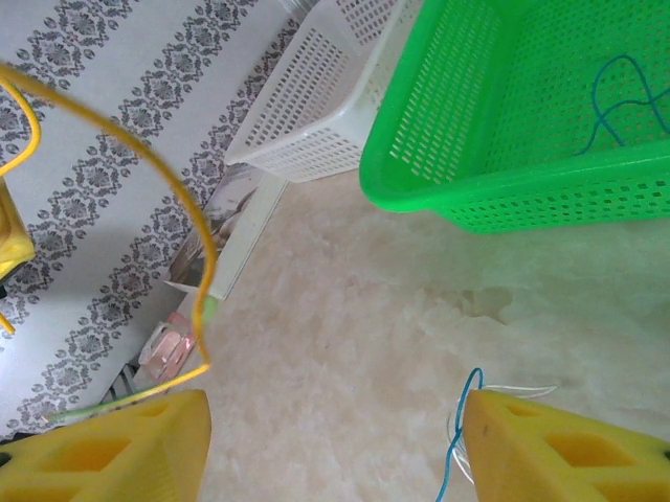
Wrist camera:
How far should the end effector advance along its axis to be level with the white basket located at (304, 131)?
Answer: 35.8 cm
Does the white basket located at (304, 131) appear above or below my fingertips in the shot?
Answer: above
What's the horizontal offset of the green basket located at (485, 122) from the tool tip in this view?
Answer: 14.2 cm to the right
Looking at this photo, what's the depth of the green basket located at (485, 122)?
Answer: 38.6 cm
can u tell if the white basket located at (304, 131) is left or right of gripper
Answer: left
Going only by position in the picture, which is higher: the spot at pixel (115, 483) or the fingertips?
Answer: the fingertips
